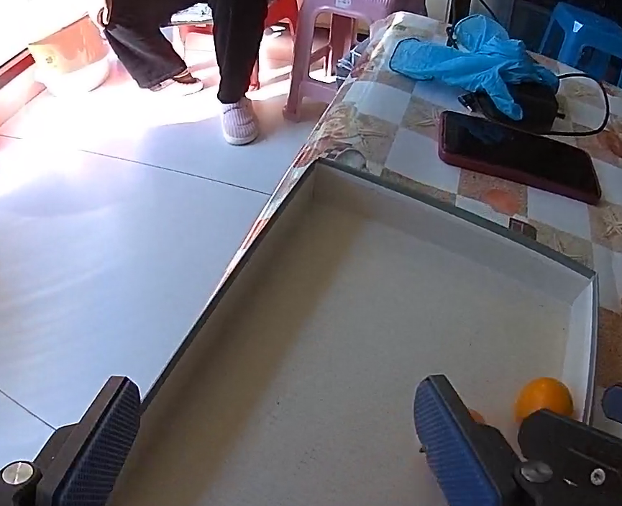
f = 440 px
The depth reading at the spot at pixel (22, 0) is 135.0 cm.
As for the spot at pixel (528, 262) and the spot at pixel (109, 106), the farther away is the spot at pixel (109, 106).
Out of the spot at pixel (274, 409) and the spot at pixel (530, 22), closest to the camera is the spot at pixel (274, 409).
